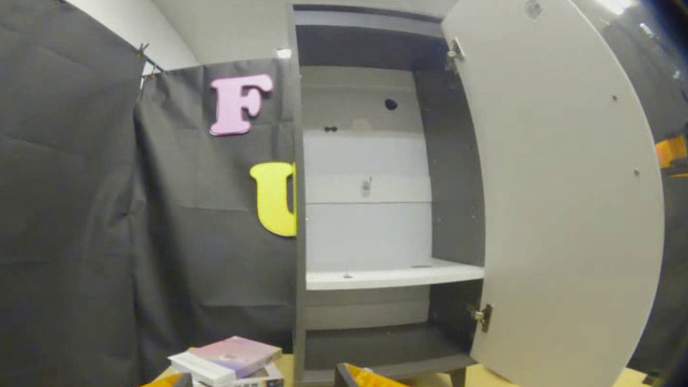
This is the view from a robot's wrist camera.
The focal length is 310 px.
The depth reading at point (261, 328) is 943 millimeters.
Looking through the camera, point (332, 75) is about 876 millimeters away.
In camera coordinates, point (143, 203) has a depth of 986 millimeters.
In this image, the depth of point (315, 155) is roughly 811 millimeters.
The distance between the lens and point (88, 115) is 801 millimeters.
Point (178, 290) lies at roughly 930 millimeters from the camera.
